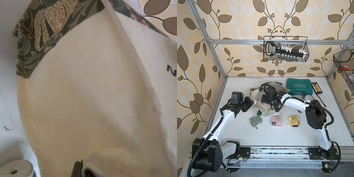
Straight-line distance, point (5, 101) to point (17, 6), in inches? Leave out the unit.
4.9
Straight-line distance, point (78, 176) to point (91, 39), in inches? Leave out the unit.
3.8
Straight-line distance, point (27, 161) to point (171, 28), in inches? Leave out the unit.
23.7
